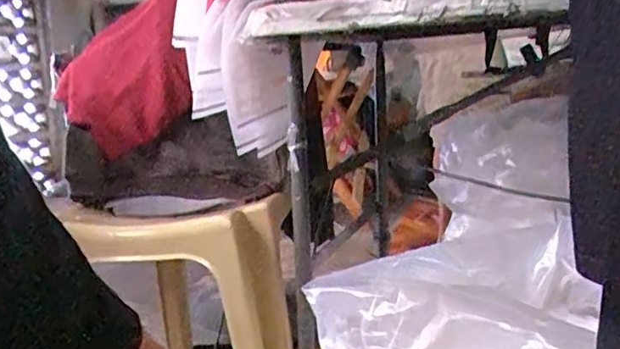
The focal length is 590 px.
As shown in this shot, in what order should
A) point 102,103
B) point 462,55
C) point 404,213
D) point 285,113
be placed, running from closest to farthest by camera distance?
point 285,113 < point 102,103 < point 462,55 < point 404,213

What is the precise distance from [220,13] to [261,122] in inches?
7.33

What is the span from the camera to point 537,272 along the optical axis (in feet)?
2.644

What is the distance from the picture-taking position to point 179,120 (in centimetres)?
124.0

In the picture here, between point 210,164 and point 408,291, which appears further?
point 210,164

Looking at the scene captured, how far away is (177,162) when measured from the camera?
3.968 ft

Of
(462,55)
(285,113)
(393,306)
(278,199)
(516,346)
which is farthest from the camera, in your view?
(462,55)

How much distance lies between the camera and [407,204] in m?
2.754

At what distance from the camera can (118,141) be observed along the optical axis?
1.211 m

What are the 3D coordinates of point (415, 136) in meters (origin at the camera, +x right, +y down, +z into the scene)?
(0.441, -0.159, 2.480)

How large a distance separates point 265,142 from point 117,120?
0.427 meters

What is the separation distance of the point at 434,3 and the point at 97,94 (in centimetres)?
75.8

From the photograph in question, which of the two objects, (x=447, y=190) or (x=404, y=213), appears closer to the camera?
(x=447, y=190)

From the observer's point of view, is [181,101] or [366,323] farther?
[181,101]

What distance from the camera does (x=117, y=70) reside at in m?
1.245

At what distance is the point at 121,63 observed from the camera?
1.252 metres

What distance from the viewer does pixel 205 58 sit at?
0.923 m

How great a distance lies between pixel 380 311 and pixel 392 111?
2.025m

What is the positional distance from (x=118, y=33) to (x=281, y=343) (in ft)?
2.439

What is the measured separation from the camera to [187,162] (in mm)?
1204

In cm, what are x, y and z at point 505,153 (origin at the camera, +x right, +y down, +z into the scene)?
(37.6, -4.0, 113.6)

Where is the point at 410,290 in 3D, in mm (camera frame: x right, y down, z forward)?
(117, 135, 692)

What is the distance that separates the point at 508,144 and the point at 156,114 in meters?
0.719
